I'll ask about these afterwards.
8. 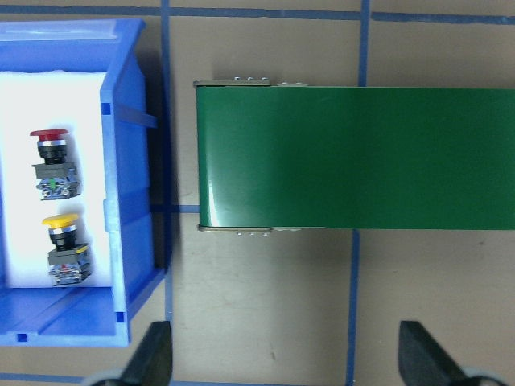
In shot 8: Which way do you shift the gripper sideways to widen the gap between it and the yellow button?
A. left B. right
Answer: B
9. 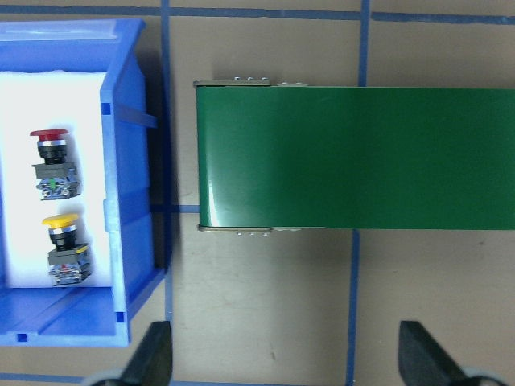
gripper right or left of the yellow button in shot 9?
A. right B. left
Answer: A
